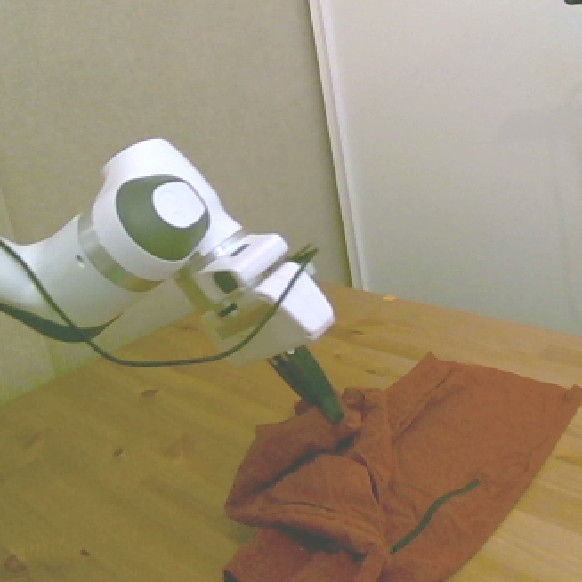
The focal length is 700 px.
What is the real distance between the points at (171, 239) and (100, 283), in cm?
7.3
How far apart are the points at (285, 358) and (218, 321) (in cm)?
9.2
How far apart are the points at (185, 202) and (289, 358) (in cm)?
19.9
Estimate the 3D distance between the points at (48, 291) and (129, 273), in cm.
7.6
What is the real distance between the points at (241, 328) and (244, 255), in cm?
10.8
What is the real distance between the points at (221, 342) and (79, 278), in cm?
21.7
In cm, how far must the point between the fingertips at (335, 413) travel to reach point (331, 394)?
2.4
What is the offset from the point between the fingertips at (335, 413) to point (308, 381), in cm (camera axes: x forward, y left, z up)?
-2.2, 2.6, 4.0
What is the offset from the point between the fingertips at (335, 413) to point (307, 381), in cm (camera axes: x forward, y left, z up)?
-2.4, 2.8, 4.1
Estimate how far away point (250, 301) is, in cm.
69.5
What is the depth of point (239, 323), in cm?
74.3
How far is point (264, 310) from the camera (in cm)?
69.5
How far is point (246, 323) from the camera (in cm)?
72.8
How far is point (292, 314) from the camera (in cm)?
65.7
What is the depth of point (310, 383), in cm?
73.3
